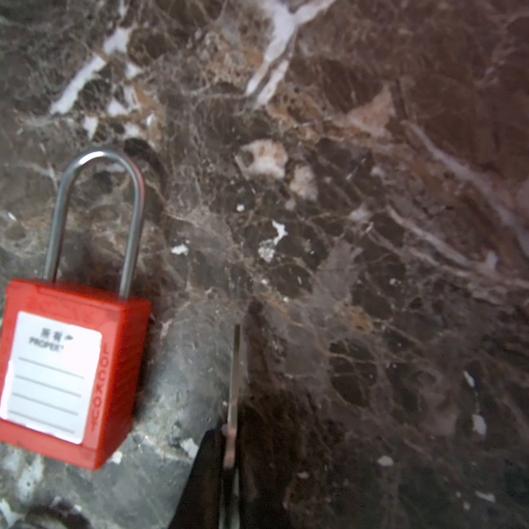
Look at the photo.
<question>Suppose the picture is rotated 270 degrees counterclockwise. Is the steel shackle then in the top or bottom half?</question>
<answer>top</answer>
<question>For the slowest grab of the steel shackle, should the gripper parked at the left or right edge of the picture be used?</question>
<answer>right</answer>
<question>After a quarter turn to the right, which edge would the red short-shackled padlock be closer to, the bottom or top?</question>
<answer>top</answer>
